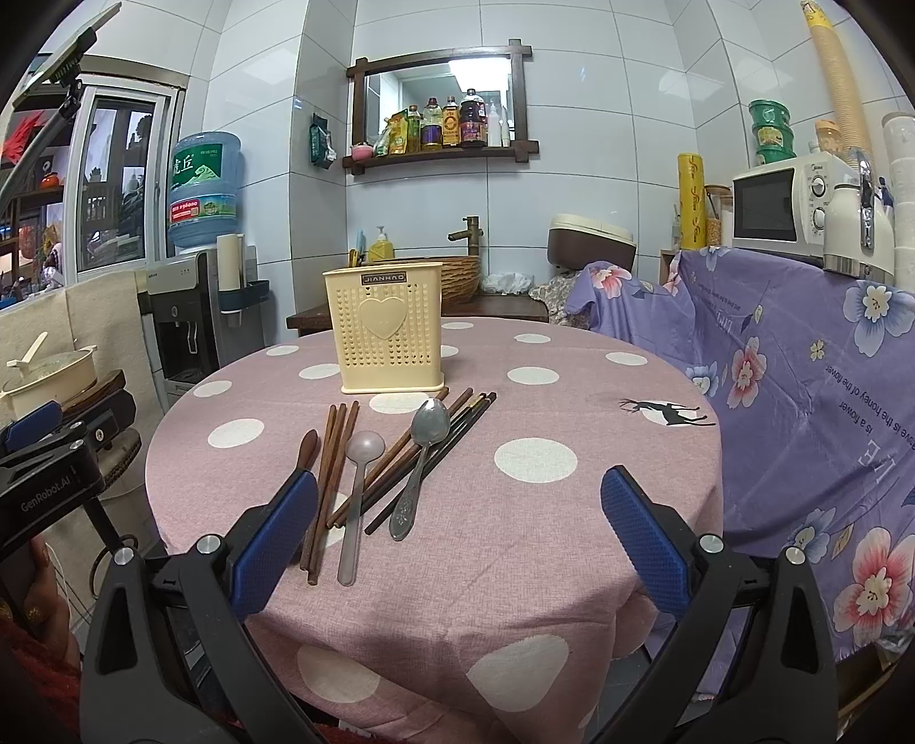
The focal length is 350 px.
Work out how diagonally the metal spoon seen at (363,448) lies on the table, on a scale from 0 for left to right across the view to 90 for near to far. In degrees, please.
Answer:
89
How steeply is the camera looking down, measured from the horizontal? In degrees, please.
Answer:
20
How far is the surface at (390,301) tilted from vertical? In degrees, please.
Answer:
0
